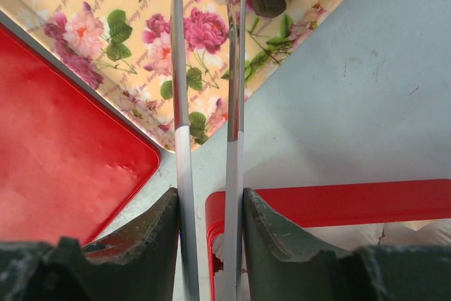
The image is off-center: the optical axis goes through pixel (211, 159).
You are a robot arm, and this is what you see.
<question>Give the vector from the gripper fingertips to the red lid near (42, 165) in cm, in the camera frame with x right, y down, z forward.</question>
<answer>(-14.9, -1.3, 10.1)</answer>
